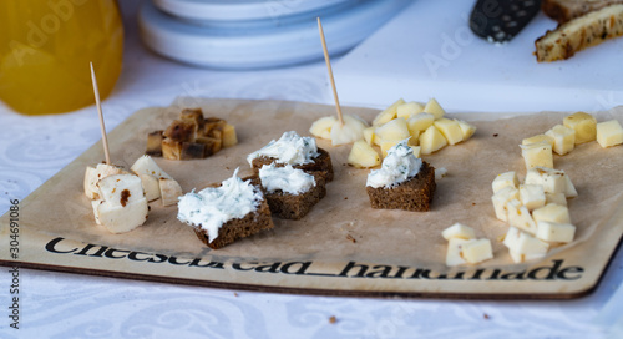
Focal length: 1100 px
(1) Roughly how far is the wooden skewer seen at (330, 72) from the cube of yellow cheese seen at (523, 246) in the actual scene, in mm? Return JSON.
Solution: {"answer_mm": 178}
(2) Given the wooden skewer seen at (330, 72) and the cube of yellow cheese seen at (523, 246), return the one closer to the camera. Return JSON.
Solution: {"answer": "cube of yellow cheese"}
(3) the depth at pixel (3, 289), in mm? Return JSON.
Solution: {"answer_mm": 562}
